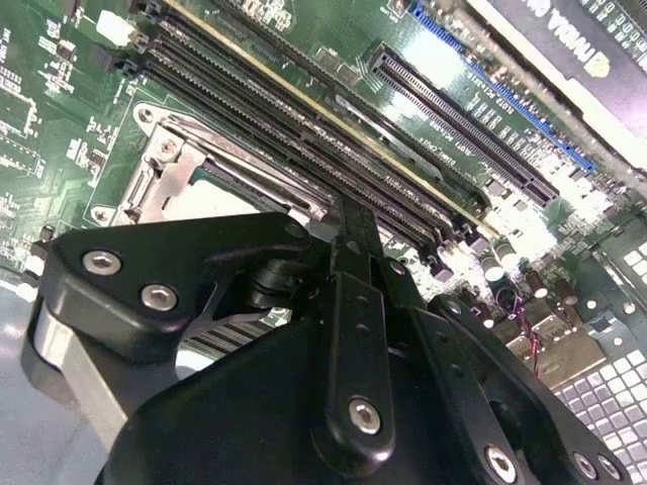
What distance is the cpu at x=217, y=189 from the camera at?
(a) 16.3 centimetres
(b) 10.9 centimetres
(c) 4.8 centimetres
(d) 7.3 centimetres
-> (a) 16.3 centimetres
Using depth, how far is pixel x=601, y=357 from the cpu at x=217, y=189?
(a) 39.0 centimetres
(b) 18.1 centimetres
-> (b) 18.1 centimetres
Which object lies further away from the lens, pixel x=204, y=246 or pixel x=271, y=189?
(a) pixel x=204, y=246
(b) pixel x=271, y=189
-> (b) pixel x=271, y=189
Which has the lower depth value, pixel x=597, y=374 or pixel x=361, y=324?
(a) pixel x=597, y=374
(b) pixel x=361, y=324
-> (b) pixel x=361, y=324
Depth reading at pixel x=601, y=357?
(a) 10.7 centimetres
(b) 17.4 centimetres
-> (b) 17.4 centimetres
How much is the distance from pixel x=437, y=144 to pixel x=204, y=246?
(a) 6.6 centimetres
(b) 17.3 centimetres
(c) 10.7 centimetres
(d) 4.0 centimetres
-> (c) 10.7 centimetres
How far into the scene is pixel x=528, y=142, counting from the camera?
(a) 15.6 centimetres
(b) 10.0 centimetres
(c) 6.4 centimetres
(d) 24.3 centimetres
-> (a) 15.6 centimetres
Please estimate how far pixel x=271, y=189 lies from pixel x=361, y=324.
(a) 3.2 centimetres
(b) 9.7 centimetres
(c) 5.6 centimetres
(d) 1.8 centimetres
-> (b) 9.7 centimetres
